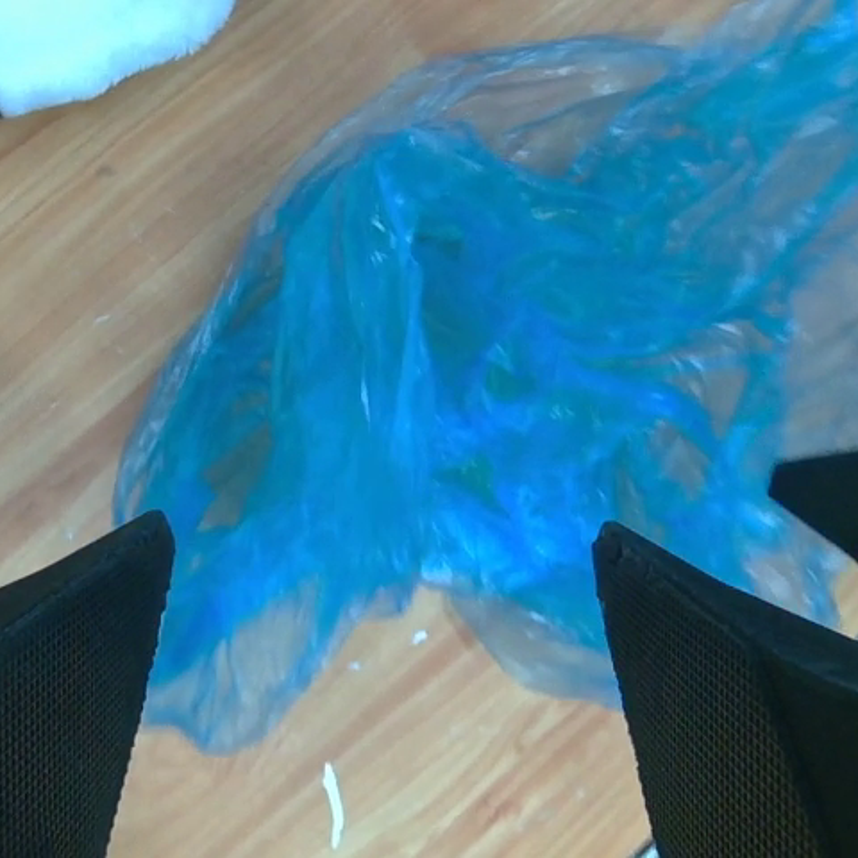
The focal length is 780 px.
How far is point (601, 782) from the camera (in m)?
0.313
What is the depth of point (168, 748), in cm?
27.6
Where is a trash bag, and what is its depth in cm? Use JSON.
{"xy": [581, 299], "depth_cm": 23.8}
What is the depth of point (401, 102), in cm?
26.5
